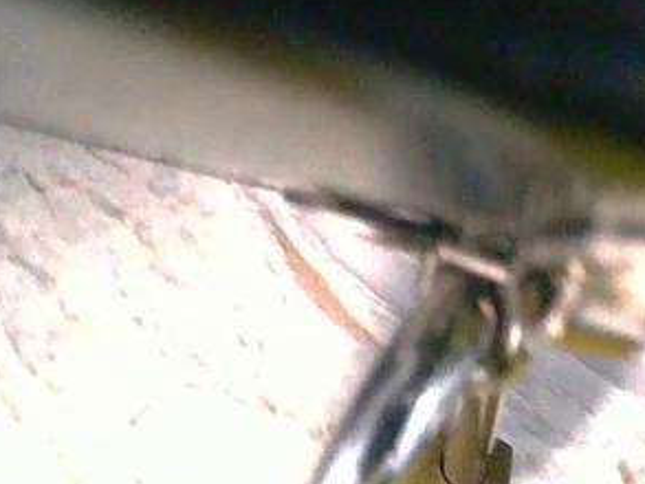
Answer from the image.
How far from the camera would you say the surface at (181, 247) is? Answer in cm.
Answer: 9.7
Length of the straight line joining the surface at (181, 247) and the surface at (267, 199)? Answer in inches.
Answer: 0.4
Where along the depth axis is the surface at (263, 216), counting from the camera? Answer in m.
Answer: 0.100
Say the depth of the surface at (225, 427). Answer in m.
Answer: 0.101
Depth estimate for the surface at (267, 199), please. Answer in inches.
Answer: 3.9
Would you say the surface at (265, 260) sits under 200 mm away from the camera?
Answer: yes
